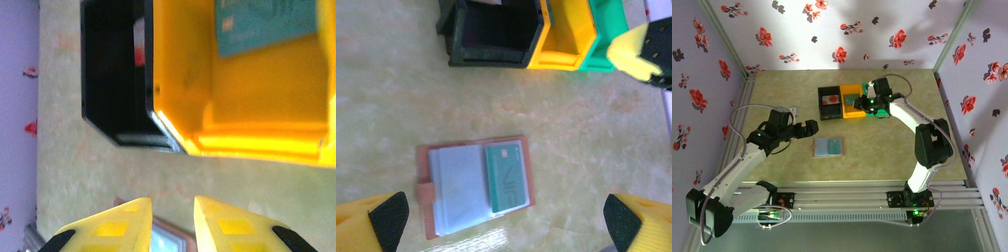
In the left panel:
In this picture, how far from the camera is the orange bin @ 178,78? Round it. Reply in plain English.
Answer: About 18 cm.
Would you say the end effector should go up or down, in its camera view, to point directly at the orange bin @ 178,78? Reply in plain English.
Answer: Move up in the image.
